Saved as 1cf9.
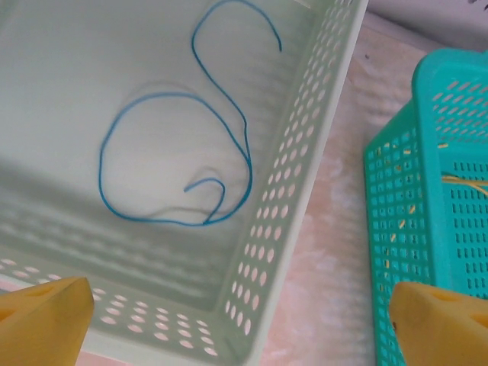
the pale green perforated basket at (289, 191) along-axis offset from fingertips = 4 inches.
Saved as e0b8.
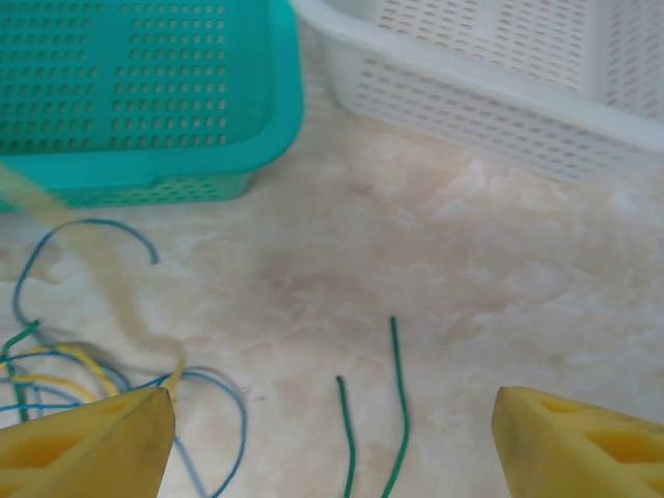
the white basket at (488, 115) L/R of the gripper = Right.
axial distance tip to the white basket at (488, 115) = 7 inches.
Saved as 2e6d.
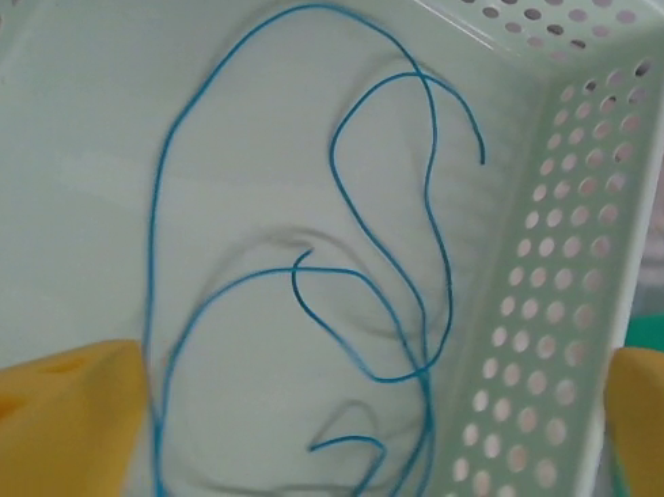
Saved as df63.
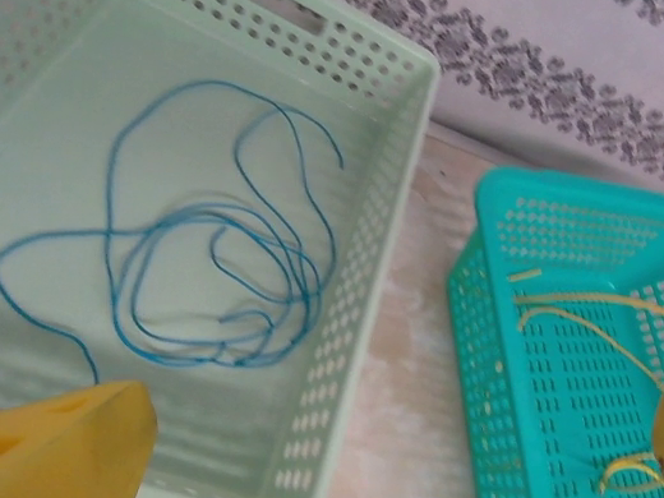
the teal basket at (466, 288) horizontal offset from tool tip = Right 2 inches.
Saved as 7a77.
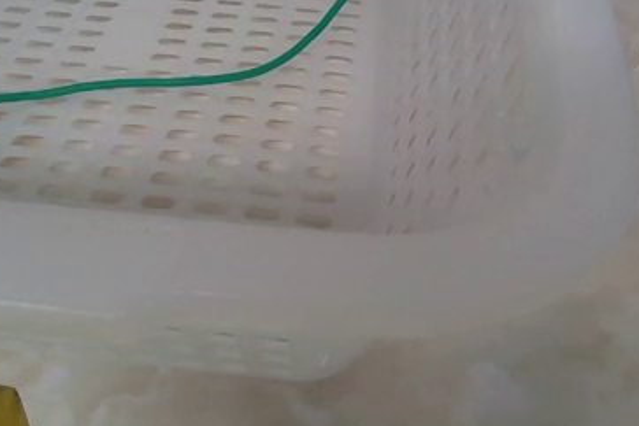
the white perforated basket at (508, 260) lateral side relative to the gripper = Right.
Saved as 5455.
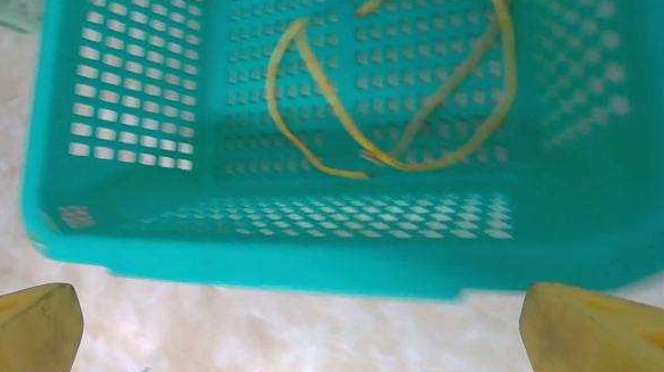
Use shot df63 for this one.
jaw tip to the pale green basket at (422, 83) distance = 13 inches.
